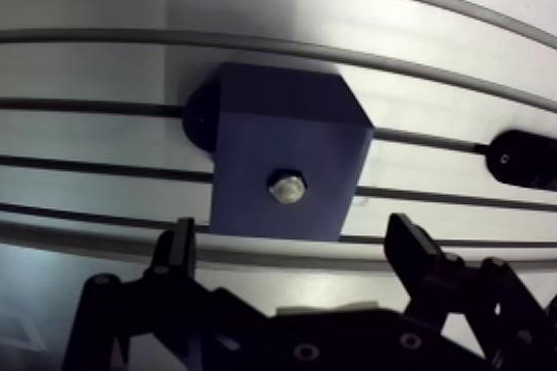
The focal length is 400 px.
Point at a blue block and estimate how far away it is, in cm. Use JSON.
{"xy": [288, 163], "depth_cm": 19.0}
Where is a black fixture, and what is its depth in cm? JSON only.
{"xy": [531, 160], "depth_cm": 24.2}
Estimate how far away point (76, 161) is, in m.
0.286
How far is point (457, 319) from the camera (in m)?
0.375
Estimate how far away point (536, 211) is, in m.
0.296
